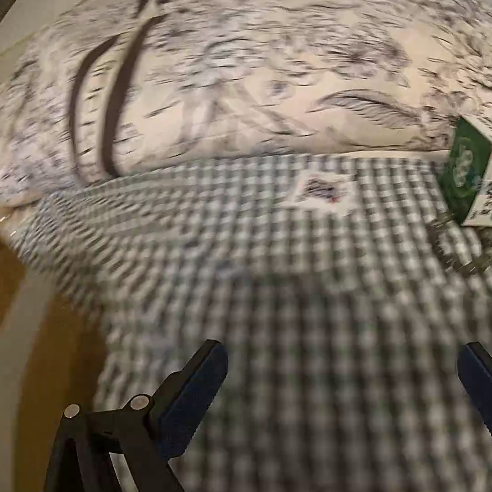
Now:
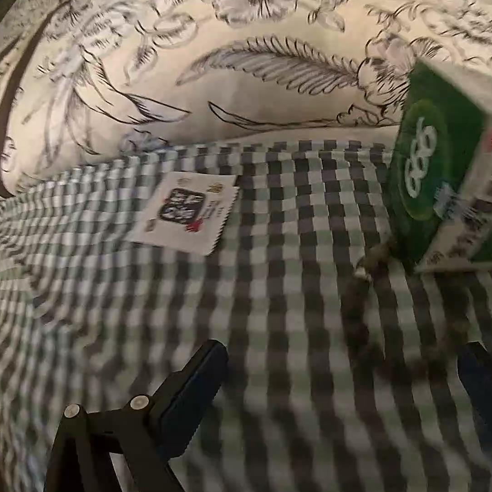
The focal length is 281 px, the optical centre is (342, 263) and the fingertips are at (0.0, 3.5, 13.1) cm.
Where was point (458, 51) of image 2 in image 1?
[477, 99]
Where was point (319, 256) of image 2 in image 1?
[410, 219]
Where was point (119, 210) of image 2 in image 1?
[261, 190]
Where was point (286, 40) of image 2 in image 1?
[375, 92]
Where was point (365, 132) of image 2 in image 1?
[424, 154]
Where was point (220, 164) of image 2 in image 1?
[338, 167]
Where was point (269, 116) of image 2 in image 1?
[365, 141]
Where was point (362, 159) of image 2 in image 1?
[425, 169]
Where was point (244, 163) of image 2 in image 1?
[354, 168]
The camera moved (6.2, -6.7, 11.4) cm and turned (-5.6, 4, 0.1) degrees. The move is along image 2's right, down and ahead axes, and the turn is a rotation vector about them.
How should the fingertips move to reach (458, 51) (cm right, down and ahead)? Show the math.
Match in image 1: (477, 99)
Lens distortion: too large to triangulate
Estimated depth ≈ 18.8 cm
Right of the camera ≈ 10.7 cm
Down from the camera ≈ -19.7 cm
From the fingertips = (right, down, depth) - fingertips = (10.7, -19.7, 18.8) - (0.0, 3.5, 13.1) = (10.7, -23.2, 5.7) cm
Would the fingertips close on that exact spot? no
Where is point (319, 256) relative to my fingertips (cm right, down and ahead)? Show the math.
Match in image 1: (410, 219)
Lens distortion: small
Corrected for the turn = (410, 219) rotated by (5.6, -4, -0.1) degrees = (391, 191)
Shift in x = 391 - 319 = 72 px
Pixels from centre = 391 - 342 = 49 px
Depth = (focal length * move right - pixels from centre * move ahead) / shift = (281 * 6.2 - 49 * 11.4) / 72 = (1742.2 - 558.6) / 72 = 1183.6 / 72 = 16.4 cm
Right of the camera = (x - centre x) * depth / focal length = (319 - 342) * 16.4 / 281 = -1.3 cm
Down from the camera = (y - centre y) * depth / focal length = (256 - 263) * 16.4 / 281 = -0.4 cm
From the fingertips = (right, down, depth) - fingertips = (-1.3, -0.4, 16.4) - (0.0, 3.5, 13.1) = (-1.3, -3.9, 3.3) cm
Would the fingertips close on that exact spot? no
